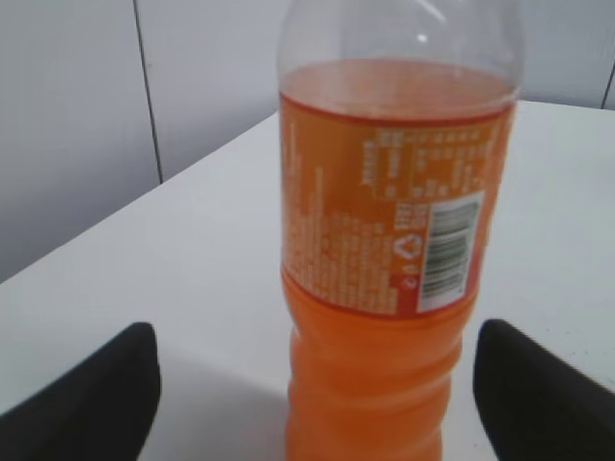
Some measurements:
What distance is the spot at pixel 250,118 from the camera at? (in centimetres) Leave out the unit.
Answer: 64.3
Looking at this photo, what's the depth of the spot at pixel 47,274? (in centimetres) Leave out the unit.
Answer: 32.5
How far is the spot at pixel 54,20 from me, looking through this camera? (in centimetres) Leave out the unit.
Answer: 37.5
Tell me the distance from the camera to the spot at pixel 534,186. (in centimetres) Leave out the unit.
Answer: 43.3
please estimate depth for the spot at pixel 65,167
(in centimetres) Leave out the unit.
Answer: 41.1
